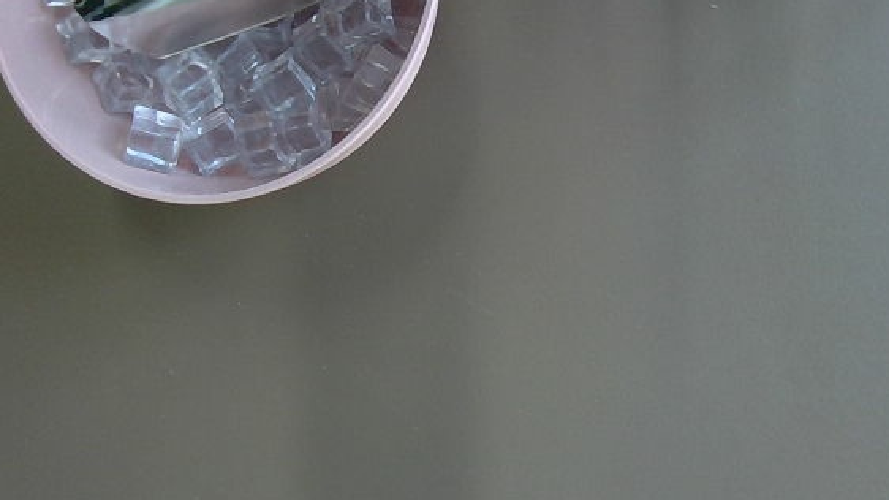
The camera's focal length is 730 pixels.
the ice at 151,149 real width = 2 centimeters
